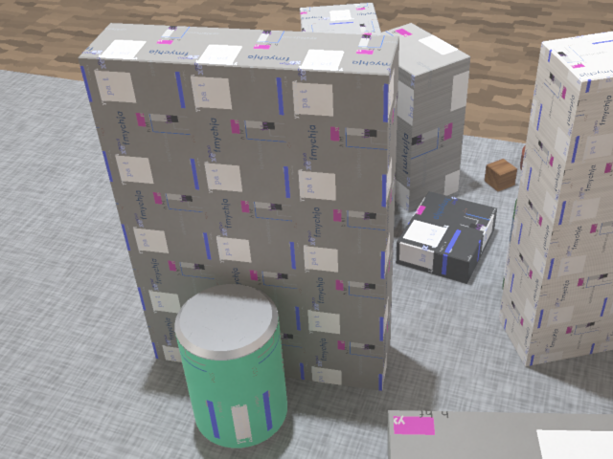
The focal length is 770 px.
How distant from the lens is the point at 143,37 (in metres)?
0.50

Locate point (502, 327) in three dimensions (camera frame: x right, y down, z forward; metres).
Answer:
(0.170, 0.085, 0.673)

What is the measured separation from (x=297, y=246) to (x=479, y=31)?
88.66 inches

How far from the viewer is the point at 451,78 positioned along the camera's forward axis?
0.73 metres

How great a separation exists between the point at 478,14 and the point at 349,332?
234.5 cm

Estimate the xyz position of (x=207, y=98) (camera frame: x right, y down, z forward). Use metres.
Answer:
(-0.062, -0.082, 0.481)

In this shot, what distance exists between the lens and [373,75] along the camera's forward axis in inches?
17.58

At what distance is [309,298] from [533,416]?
18.1 cm

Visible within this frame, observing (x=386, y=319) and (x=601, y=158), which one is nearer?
(x=601, y=158)

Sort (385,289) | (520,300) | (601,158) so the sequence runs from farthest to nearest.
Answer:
1. (520,300)
2. (385,289)
3. (601,158)

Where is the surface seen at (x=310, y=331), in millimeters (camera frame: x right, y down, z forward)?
(3, 79, 598)

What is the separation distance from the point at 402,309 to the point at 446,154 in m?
0.18

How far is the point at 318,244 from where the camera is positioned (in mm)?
539

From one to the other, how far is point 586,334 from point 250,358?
283mm

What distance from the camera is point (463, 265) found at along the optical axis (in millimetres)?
704

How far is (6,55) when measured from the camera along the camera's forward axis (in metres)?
2.65

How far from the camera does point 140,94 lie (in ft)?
1.61

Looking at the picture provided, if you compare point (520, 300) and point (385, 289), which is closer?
point (385, 289)

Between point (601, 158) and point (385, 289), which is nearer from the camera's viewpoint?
point (601, 158)

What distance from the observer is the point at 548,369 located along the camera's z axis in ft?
2.08

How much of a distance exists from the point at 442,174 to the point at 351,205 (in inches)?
12.27

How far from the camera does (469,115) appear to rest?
219.7 centimetres

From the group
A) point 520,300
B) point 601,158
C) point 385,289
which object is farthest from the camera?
point 520,300
